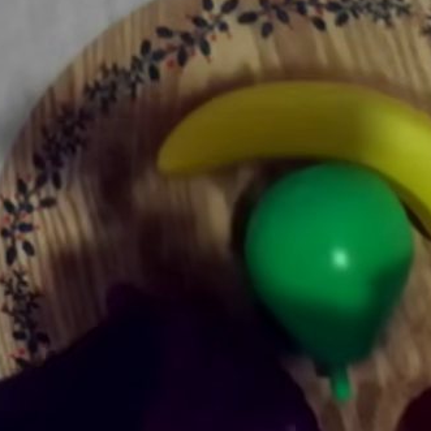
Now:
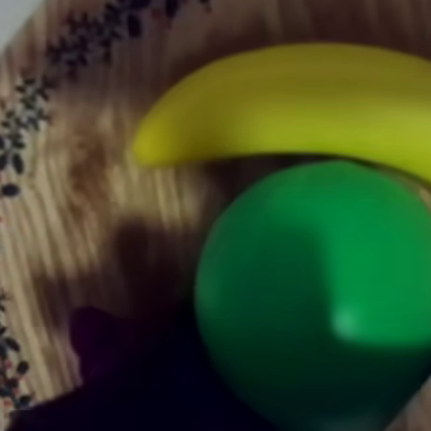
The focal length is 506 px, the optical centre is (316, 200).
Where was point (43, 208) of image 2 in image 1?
[77, 216]
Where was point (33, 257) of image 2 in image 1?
[66, 256]
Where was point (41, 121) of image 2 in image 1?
[77, 146]
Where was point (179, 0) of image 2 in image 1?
[187, 54]
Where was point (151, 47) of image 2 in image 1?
[167, 89]
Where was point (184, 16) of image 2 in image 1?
[191, 65]
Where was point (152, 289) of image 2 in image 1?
[168, 277]
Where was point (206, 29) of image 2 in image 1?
[207, 75]
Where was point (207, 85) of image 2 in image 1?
[218, 109]
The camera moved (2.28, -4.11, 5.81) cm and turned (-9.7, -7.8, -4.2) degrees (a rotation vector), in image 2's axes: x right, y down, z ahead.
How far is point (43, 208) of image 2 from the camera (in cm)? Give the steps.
Match in image 1: (77, 216)
Lens distortion: too large to triangulate
Depth: about 17.1 cm
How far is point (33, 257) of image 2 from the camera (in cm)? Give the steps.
Match in image 1: (66, 256)
Lens distortion: too large to triangulate
Depth: about 17.4 cm
